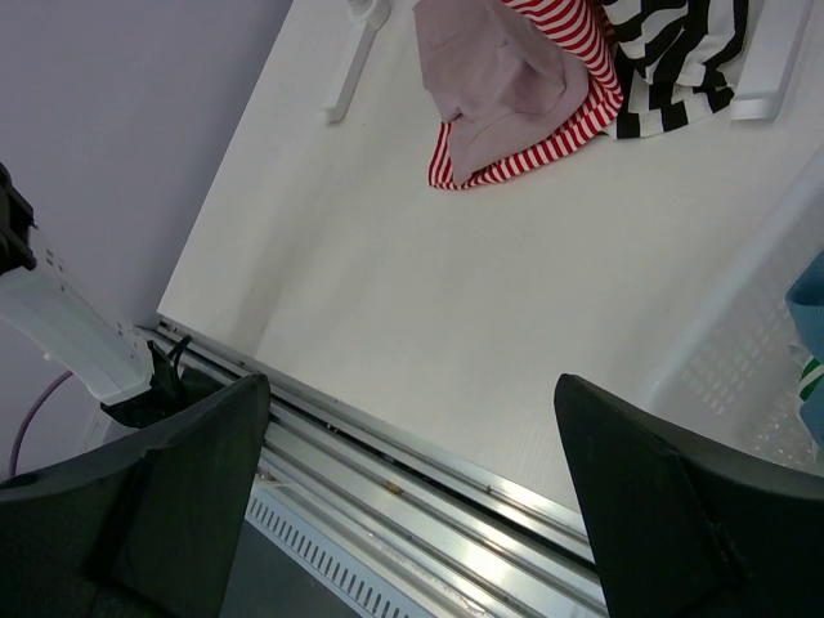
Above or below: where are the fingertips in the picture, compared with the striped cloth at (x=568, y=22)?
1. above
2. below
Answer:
2
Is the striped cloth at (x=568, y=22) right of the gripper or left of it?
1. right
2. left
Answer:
1
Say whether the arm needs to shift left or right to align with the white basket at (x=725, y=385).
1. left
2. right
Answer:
2
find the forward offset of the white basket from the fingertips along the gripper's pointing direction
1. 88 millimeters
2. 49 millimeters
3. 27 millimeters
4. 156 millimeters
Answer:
1
